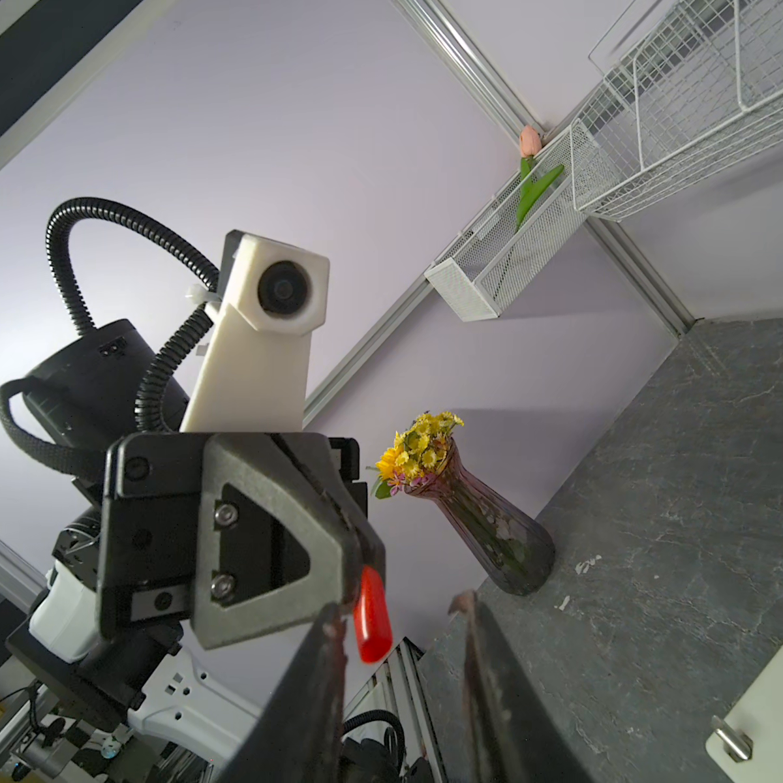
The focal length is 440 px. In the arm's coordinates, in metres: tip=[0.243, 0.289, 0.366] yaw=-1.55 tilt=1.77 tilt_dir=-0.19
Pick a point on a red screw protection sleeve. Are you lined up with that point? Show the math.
Red screw protection sleeve: pixel (372, 613)
Spot straight below the gripper: below the image
Offset right in the image ≈ -0.006 m
Offset up in the image ≈ 0.007 m
Image right, in the arm's axes = (cos(yaw), sin(yaw)) = (cos(-1.55), sin(-1.55)) = (0.021, -1.000)
Image up, in the arm's axes = (-sin(yaw), cos(yaw)) = (1.000, 0.021)
Move = offset right × image right + offset up × image up = -0.006 × (0.021, -1.000) + 0.007 × (1.000, 0.021) = (0.007, 0.006) m
Target = tip + move = (0.243, 0.289) + (0.007, 0.006) = (0.250, 0.295) m
Distance to move = √(0.007² + 0.006²) = 0.009 m
Lined up (within 0.02 m)? 0.009 < 0.02, so yes
